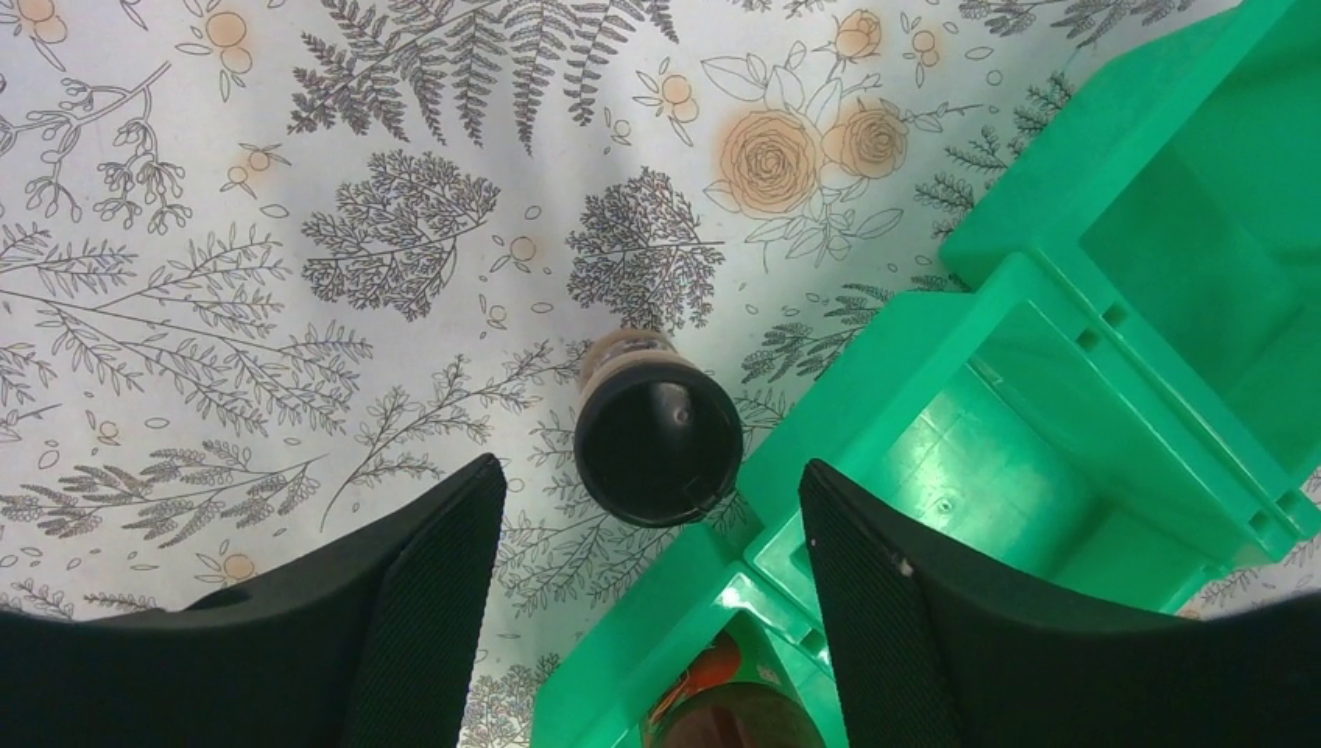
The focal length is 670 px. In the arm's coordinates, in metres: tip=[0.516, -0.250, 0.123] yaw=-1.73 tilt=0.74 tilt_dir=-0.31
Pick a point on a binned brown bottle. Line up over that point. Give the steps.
Binned brown bottle: at (731, 708)
Spot straight below the gripper: (649, 455)
Error right in the image ≈ 0.024 m
Error up in the image ≈ -0.076 m
Image right, in the arm's axes = (cos(yaw), sin(yaw)) = (cos(-1.73), sin(-1.73)) = (-0.159, -0.987)
Image up, in the arm's axes = (-sin(yaw), cos(yaw)) = (0.987, -0.159)
Move = error right × image right + error up × image up = 0.024 × (-0.159, -0.987) + (-0.076) × (0.987, -0.159) = (-0.079, -0.012) m
New position = tip + move = (0.516, -0.250) + (-0.079, -0.012) = (0.437, -0.262) m
Length of the move = √((-0.079)² + (-0.012)²) = 0.080 m
Lined up already (within 0.02 m)? 0.080 ≥ 0.02, so no
